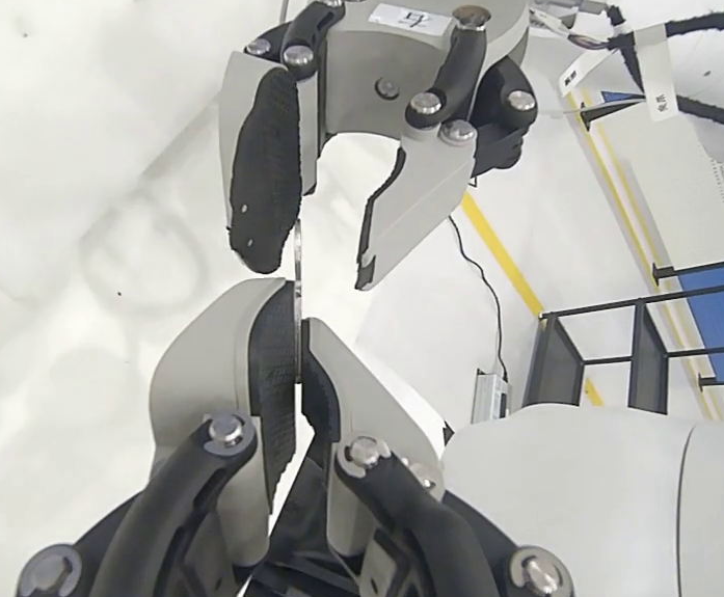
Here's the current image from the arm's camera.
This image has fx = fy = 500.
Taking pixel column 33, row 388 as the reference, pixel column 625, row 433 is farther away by 215mm.
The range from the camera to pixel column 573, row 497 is 376mm.
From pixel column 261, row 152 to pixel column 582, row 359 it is 2650mm.
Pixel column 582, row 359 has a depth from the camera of 2524mm.
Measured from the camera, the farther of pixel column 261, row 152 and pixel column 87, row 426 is pixel column 87, row 426.
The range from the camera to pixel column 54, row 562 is 65mm.
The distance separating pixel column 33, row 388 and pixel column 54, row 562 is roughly 153mm.
